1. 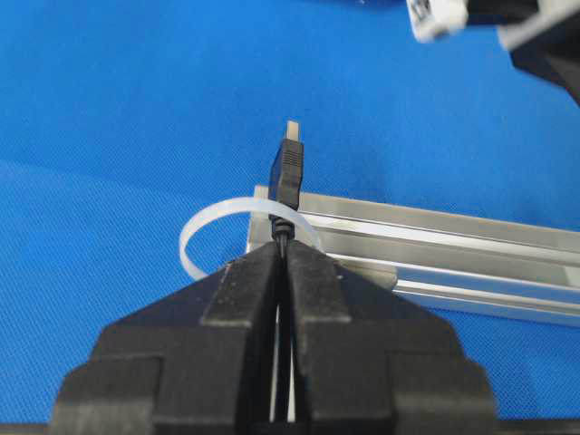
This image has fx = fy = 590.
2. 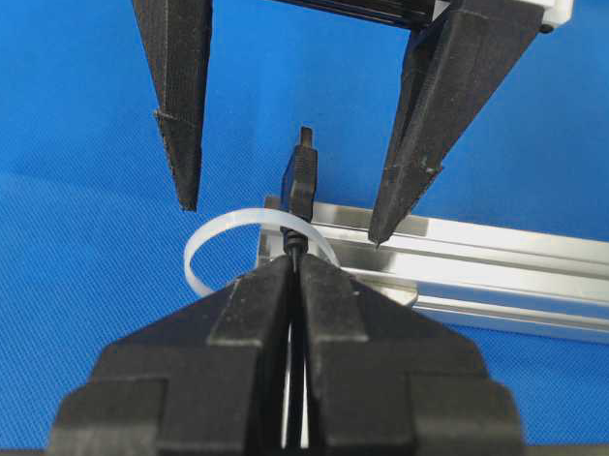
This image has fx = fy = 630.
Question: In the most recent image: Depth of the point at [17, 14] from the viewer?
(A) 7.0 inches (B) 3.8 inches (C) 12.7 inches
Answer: (C)

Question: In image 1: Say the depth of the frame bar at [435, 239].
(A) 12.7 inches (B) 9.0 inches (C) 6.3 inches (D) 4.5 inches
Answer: (B)

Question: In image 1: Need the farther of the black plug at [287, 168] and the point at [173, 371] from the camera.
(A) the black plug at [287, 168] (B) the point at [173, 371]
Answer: (A)

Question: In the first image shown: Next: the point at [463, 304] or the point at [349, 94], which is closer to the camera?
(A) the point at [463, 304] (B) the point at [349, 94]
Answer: (A)

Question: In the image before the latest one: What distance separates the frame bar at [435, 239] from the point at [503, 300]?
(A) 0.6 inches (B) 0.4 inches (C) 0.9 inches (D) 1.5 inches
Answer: (D)

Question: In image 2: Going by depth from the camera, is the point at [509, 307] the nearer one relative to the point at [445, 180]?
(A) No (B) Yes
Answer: (B)

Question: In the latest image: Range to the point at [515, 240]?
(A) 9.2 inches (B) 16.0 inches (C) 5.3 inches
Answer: (A)

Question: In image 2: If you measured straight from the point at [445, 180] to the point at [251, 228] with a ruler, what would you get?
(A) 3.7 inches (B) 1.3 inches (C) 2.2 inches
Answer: (A)

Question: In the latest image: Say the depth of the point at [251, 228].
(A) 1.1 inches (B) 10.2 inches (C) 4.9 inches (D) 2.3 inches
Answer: (B)

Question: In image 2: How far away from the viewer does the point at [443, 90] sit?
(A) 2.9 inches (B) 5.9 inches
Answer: (B)

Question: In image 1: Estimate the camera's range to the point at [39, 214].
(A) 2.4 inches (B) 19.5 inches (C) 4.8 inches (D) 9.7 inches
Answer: (D)

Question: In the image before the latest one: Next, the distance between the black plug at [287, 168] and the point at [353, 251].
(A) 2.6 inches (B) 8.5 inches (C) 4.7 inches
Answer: (A)

